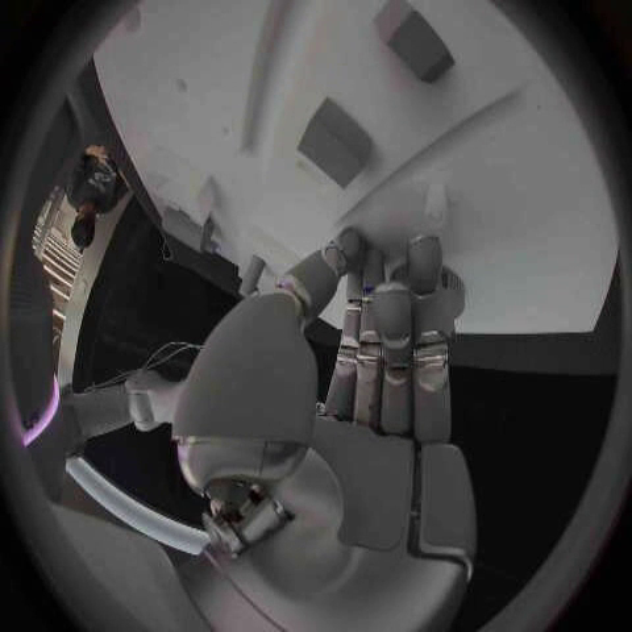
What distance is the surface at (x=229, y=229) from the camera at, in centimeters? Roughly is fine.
18 cm

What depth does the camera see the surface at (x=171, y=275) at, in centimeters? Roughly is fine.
71 cm

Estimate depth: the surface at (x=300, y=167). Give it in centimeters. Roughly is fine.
8 cm

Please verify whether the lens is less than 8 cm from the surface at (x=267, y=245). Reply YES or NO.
NO

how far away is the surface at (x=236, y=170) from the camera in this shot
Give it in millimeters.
101 mm

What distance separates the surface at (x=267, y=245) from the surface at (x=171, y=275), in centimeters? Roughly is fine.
89 cm

